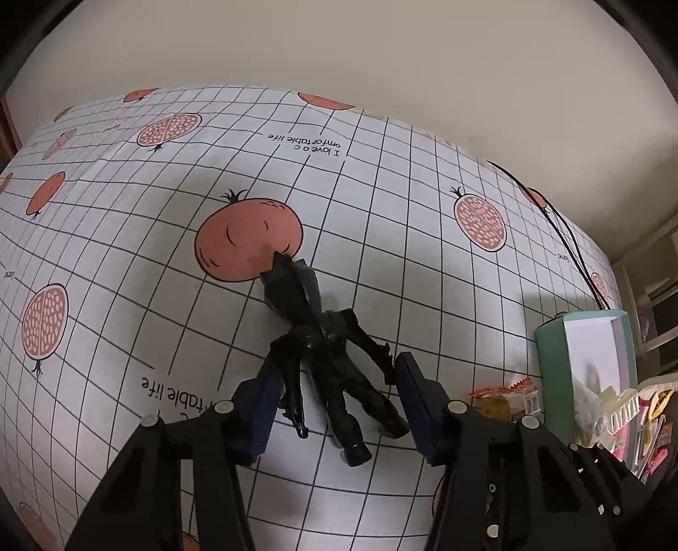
Question: Say the depth of the spot at [414, 182]. (Unit: cm)
Answer: 20 cm

Question: Say the depth of the spot at [271, 202]. (Unit: cm)
Answer: 17 cm

Question: Say the depth of the spot at [487, 200]. (Unit: cm)
Answer: 22 cm

